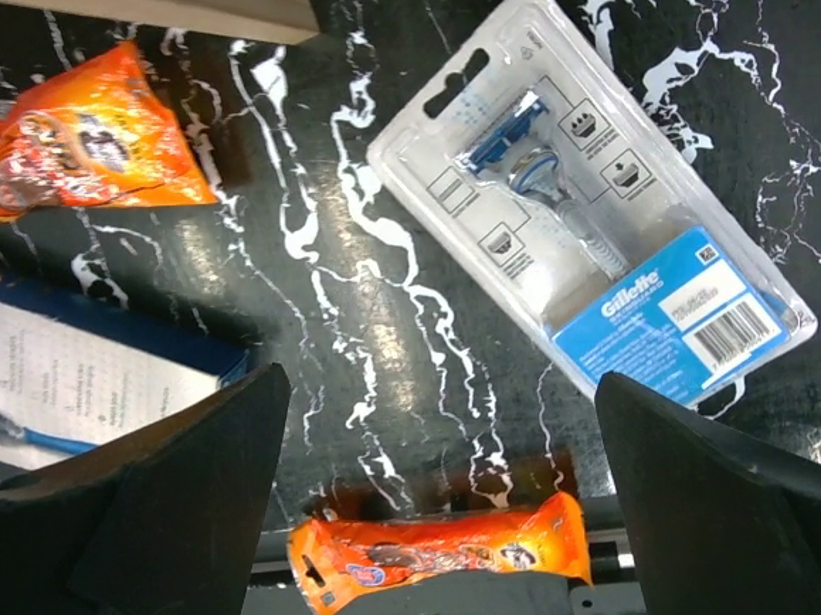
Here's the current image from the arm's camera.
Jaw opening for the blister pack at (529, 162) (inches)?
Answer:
Around 4.1 in.
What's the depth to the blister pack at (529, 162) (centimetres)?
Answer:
Around 23.2 cm.
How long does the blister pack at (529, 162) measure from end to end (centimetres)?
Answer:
Around 18.9 cm.
